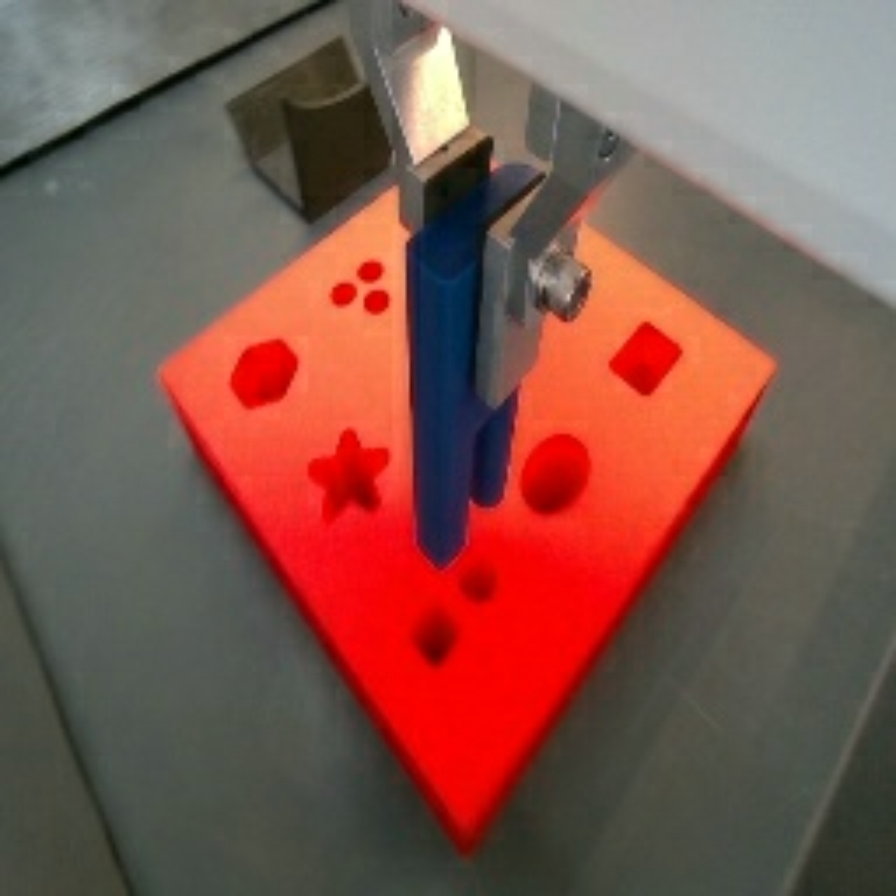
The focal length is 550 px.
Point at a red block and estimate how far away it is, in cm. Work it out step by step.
Pixel: (295, 400)
Opposite edges: (207, 332), (627, 605)
Span in the image = √((627 − 207)² + (605 − 332)²) = 501 px
Physical span ≈ 23.4 cm
Depth = focal length × physical span / span in the image = 550 × 23.4 / 501 = 25.7 cm
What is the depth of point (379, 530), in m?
0.238
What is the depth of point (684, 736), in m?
0.242
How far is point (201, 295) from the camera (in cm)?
38.5
